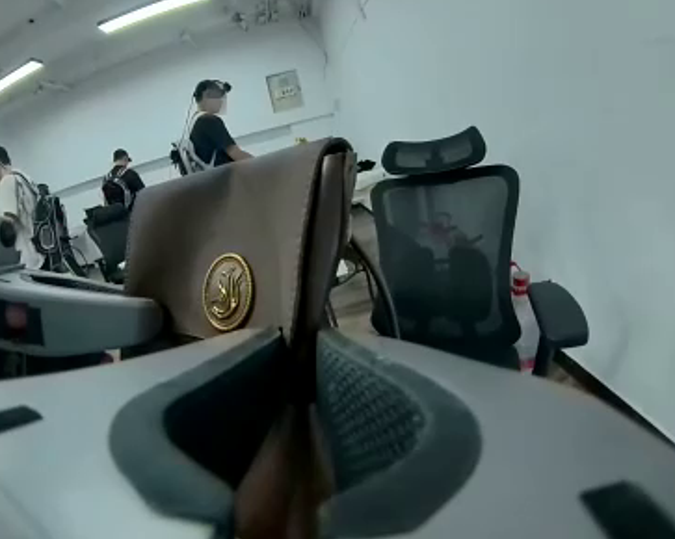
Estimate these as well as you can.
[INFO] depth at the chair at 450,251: 90.5 centimeters
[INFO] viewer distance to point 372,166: 220.2 centimeters
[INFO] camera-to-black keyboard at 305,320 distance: not in view
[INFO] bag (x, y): 237,233
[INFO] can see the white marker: no
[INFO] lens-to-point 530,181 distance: 100.3 centimeters
